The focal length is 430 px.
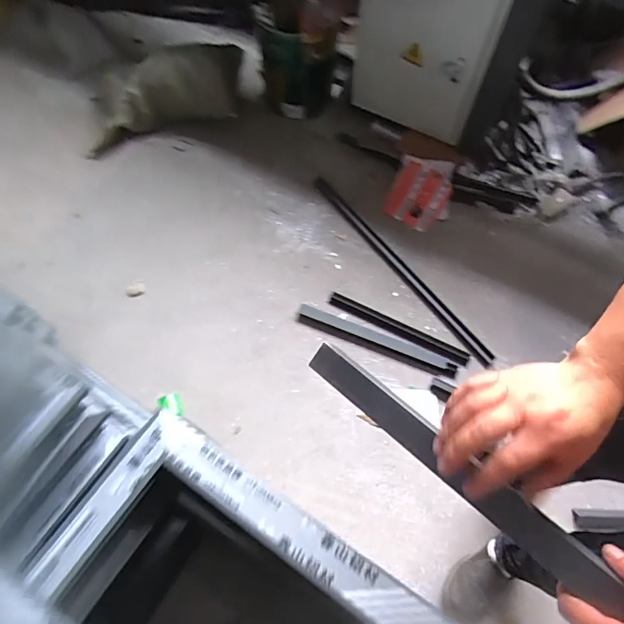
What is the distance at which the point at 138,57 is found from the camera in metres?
1.696

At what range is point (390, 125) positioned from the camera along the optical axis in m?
1.559

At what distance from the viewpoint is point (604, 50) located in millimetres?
1555

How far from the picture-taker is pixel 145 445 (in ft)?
1.763

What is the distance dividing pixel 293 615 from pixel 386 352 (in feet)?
2.298

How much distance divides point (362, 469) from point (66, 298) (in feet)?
3.360

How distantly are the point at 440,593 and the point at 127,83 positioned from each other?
6.050 ft

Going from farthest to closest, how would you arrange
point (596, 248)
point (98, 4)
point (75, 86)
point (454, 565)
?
1. point (98, 4)
2. point (75, 86)
3. point (596, 248)
4. point (454, 565)

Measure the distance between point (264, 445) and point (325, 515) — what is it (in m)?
0.228

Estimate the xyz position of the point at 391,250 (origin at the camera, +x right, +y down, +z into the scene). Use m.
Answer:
(0.253, -0.196, 1.381)

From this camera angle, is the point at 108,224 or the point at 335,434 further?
the point at 108,224

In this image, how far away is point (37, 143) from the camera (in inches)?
58.48

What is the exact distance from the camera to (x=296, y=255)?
139.7 cm

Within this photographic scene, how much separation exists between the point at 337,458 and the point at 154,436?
0.680m

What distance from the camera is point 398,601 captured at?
1.518ft

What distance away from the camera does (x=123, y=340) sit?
129.6 centimetres

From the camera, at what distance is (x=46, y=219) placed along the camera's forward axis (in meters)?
1.450

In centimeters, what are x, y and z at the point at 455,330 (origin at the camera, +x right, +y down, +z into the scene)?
(42.7, 5.4, 129.6)

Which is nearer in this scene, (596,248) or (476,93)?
(476,93)

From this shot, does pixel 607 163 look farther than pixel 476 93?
Yes

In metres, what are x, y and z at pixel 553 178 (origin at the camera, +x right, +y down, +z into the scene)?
(0.817, -0.450, 1.466)

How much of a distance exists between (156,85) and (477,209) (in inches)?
47.29

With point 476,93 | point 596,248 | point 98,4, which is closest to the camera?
point 476,93
